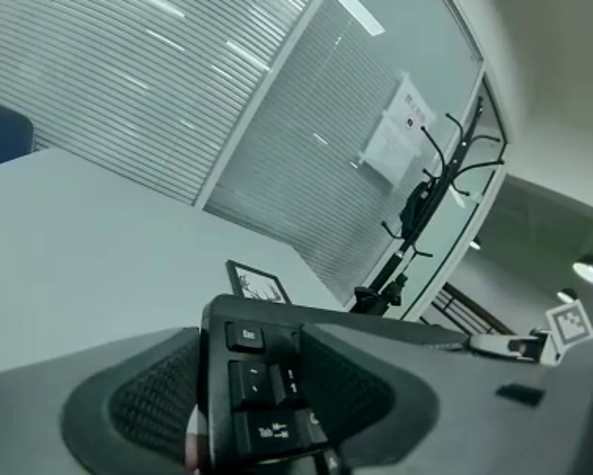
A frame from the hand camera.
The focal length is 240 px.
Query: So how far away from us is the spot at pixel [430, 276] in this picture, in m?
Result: I'd estimate 1.937 m.
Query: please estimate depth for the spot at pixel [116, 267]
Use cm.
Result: 31.1 cm or so.
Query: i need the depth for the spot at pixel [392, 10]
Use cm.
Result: 75.7 cm, roughly.
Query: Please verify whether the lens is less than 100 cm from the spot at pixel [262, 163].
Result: yes
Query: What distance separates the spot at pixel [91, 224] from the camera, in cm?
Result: The spot at pixel [91, 224] sits about 34.2 cm away.
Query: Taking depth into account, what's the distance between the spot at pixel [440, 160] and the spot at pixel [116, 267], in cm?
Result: Approximately 153.0 cm.
